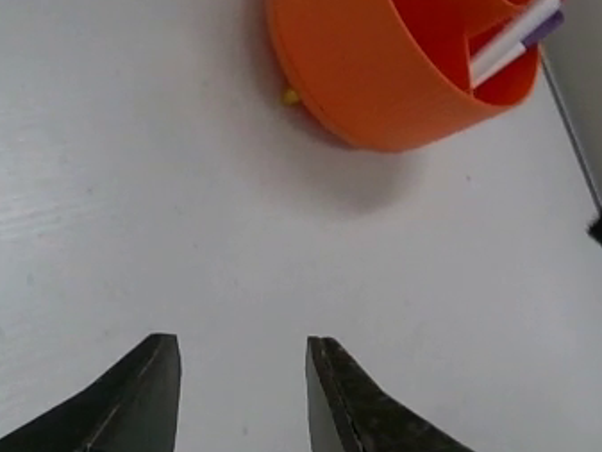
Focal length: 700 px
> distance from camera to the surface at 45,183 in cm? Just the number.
29.3
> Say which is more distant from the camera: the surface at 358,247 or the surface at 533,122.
surface at 533,122
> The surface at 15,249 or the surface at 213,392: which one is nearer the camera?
surface at 15,249
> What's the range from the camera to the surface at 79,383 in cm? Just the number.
27.7
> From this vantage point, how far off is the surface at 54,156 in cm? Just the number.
29.9
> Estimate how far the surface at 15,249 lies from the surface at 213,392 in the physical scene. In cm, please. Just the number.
10.9
